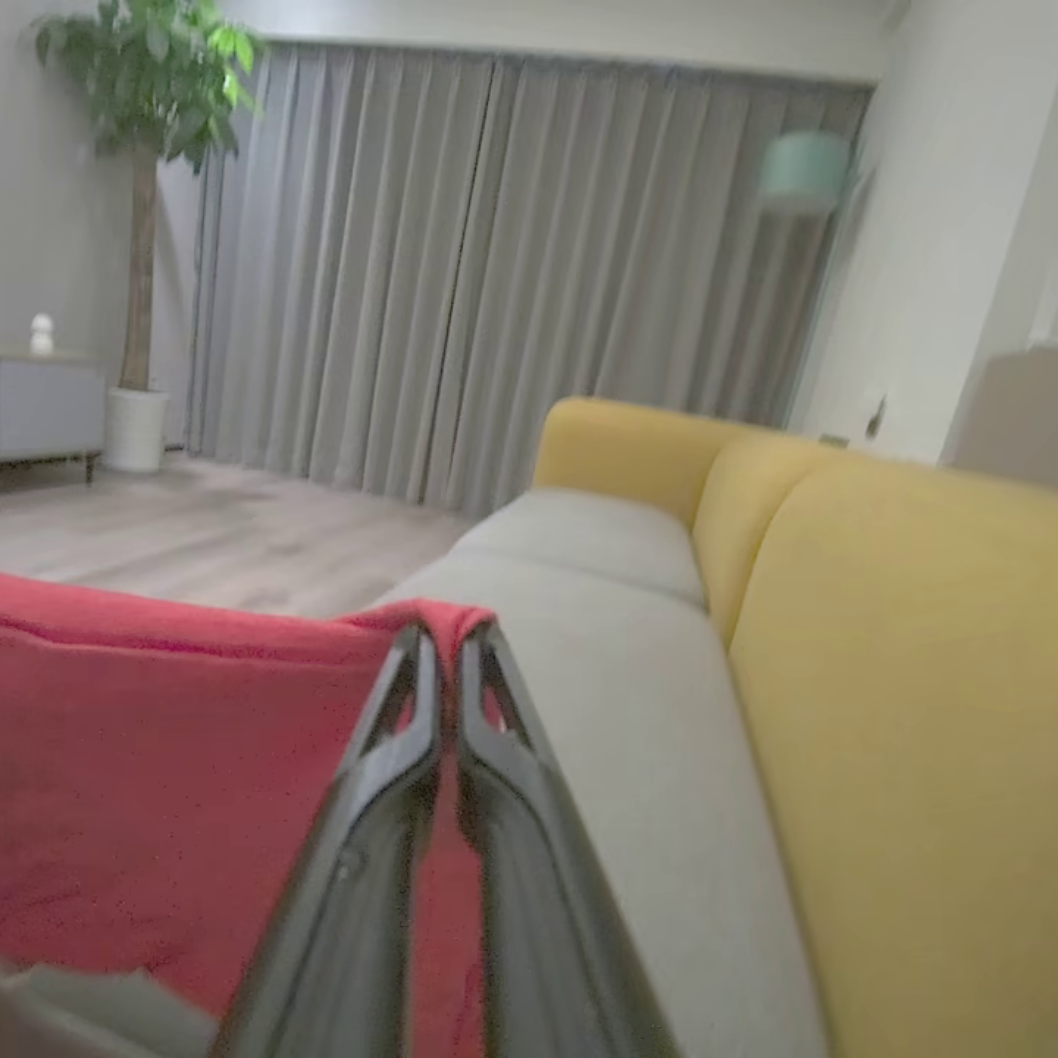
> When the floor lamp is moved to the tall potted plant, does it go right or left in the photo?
Left.
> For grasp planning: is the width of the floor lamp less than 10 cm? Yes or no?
No.
